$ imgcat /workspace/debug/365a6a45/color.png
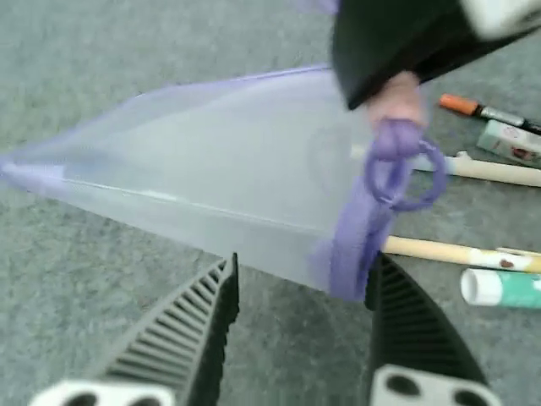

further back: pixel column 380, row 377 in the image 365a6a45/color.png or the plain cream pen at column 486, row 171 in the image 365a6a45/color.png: The plain cream pen at column 486, row 171 in the image 365a6a45/color.png
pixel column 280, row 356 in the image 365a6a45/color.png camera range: 20 centimeters
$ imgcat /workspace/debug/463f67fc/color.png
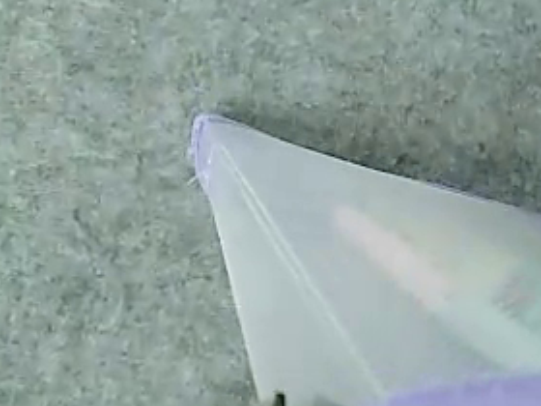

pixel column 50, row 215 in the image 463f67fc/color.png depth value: 30 centimeters
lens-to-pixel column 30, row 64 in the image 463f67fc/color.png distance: 31 centimeters
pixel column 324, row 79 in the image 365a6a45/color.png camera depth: 31 centimeters
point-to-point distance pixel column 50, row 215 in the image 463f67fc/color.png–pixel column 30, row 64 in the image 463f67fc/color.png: 5 centimeters
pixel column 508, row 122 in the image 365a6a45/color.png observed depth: 29 centimeters
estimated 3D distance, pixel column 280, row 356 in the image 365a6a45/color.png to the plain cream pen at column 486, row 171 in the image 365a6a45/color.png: 19 centimeters
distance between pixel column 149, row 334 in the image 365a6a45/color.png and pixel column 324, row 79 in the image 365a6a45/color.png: 26 centimeters
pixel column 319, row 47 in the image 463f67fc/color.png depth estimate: 32 centimeters
